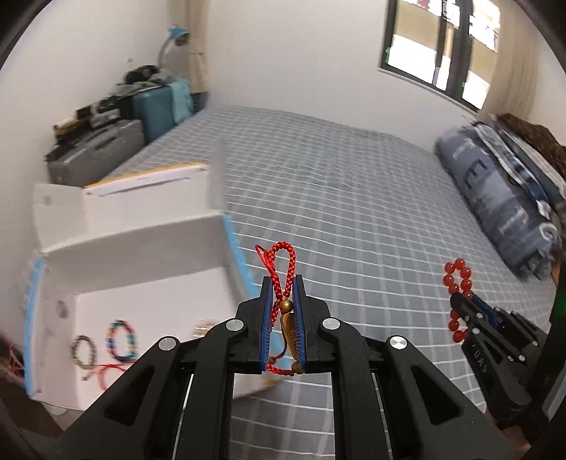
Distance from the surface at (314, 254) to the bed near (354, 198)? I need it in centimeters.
28.4
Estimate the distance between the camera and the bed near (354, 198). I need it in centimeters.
62.1
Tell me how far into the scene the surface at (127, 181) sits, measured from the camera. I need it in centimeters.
41.2
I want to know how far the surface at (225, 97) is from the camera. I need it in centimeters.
108.0
